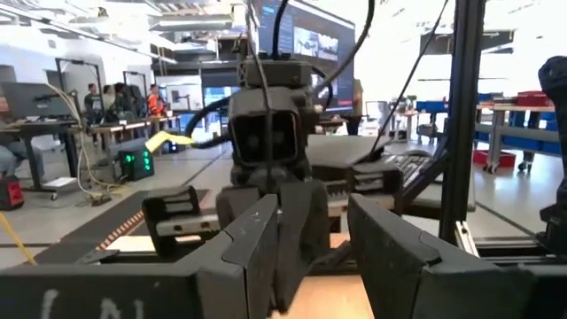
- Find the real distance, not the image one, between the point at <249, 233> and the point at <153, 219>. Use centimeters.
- Approximately 15 cm.
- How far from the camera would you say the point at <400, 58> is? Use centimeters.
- Roughly 477 cm from the viewpoint.
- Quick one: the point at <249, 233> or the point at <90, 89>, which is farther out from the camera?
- The point at <90, 89> sits farther back.
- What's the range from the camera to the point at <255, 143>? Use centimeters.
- Roughly 20 cm.
